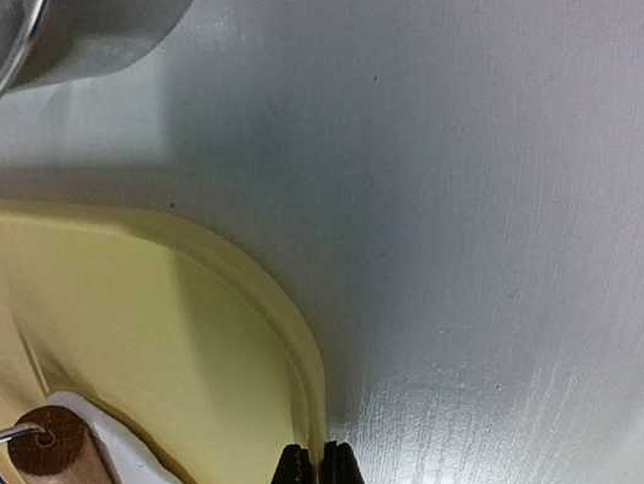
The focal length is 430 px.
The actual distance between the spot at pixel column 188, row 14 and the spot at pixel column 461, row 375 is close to 88 mm.
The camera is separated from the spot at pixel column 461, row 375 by 82 mm.
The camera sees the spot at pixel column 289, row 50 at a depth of 65 mm.
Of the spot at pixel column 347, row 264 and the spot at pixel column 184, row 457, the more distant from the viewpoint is the spot at pixel column 184, row 457.
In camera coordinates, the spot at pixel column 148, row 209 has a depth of 86 mm.
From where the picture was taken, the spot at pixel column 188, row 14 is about 66 mm away.
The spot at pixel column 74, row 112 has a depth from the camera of 82 mm.
